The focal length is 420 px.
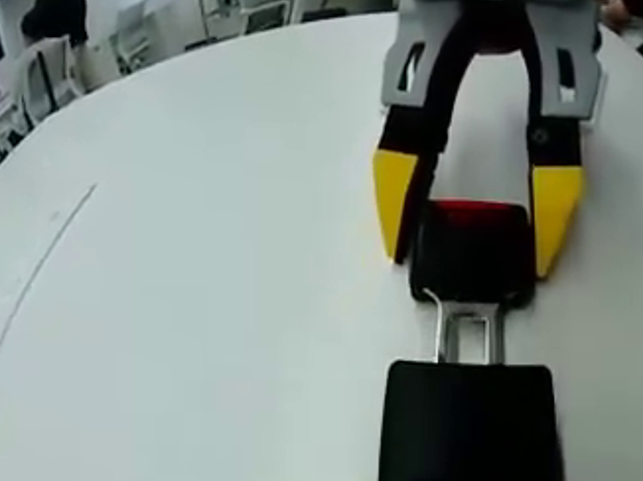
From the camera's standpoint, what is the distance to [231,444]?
0.15 metres

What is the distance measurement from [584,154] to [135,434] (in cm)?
29.6

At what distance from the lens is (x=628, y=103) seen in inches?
10.85

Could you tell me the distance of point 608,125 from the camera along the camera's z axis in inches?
9.87

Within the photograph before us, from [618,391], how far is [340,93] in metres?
0.32

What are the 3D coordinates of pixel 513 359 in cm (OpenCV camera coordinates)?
(7.1, 4.5, 14.0)

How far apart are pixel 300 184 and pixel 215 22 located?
13.647 feet

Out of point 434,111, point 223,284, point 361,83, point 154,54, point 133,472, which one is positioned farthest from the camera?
point 154,54

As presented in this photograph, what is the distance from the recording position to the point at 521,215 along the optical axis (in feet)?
0.52

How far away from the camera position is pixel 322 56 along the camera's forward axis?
18.31 inches

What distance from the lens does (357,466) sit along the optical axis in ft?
0.42

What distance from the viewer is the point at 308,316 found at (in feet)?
0.59

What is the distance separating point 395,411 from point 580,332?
0.294 feet

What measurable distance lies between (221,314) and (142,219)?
13.3cm

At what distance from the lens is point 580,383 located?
0.12 metres

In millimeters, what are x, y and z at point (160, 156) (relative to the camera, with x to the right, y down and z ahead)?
(-151, -79, 360)

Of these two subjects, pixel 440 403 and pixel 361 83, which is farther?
pixel 361 83

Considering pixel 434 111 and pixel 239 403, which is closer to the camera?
pixel 239 403

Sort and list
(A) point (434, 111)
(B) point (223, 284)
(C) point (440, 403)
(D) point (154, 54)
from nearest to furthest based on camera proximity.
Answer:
(C) point (440, 403)
(A) point (434, 111)
(B) point (223, 284)
(D) point (154, 54)

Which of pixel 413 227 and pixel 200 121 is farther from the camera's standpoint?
pixel 200 121

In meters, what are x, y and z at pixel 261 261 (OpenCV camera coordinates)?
(-0.031, 0.010, 0.216)

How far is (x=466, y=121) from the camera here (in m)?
0.28

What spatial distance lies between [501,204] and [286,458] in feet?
0.44
